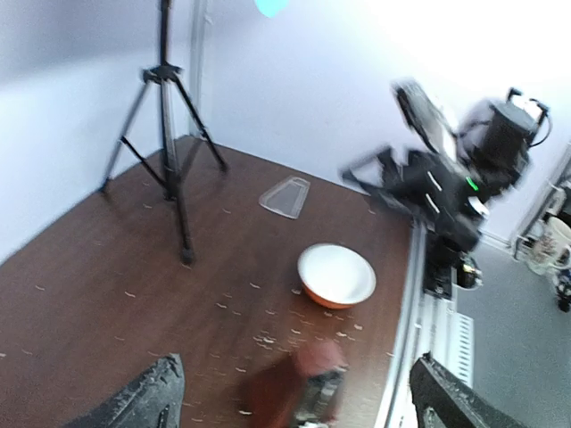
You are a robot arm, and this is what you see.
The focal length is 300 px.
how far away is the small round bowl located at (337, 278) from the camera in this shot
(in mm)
500 millimetres.
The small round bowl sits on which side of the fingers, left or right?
Right.
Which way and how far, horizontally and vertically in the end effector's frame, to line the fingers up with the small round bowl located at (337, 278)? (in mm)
Right 67 millimetres and down 209 millimetres.
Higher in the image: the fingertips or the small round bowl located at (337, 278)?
The small round bowl located at (337, 278).
